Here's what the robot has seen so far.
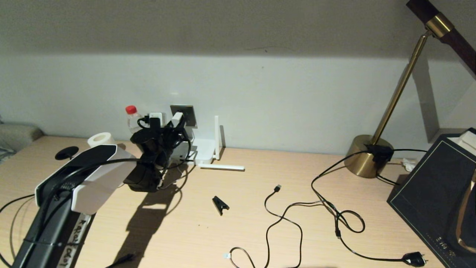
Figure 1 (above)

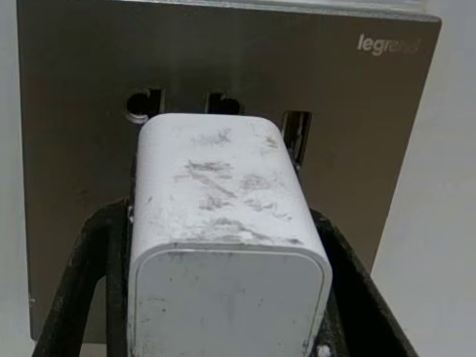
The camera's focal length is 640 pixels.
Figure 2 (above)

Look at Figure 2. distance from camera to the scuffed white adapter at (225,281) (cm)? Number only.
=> 9.5
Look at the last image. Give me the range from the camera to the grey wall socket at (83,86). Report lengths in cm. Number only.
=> 13.2
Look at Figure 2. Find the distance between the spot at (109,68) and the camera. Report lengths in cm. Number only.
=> 13.2
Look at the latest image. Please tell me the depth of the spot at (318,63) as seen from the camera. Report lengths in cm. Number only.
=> 13.7
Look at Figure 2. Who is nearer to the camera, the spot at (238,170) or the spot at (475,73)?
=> spot at (238,170)
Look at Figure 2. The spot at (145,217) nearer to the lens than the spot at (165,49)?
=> yes
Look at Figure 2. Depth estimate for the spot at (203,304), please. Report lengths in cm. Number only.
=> 9.7
